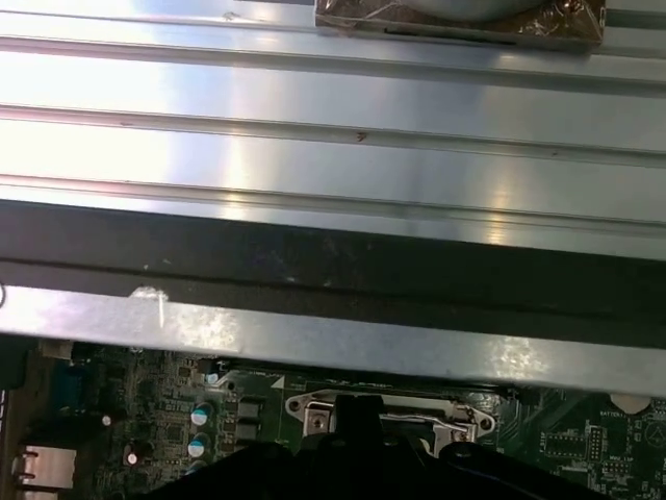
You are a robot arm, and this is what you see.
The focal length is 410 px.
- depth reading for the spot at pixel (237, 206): 242 millimetres
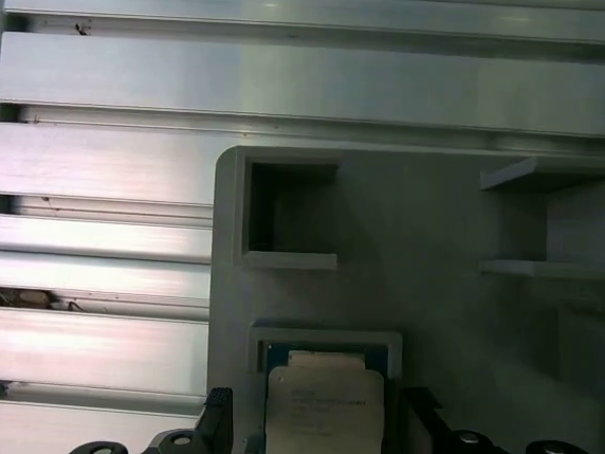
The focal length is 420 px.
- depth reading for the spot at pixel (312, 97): 179 millimetres
